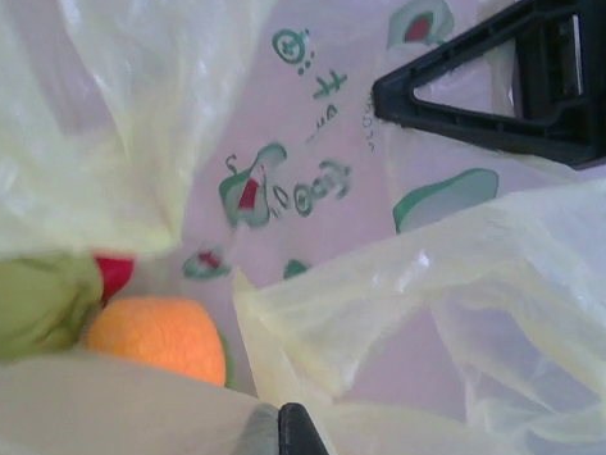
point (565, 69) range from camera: 7.2 inches
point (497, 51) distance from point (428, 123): 1.7 inches
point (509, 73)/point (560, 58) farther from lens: point (509, 73)
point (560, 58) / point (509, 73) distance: 1.3 inches
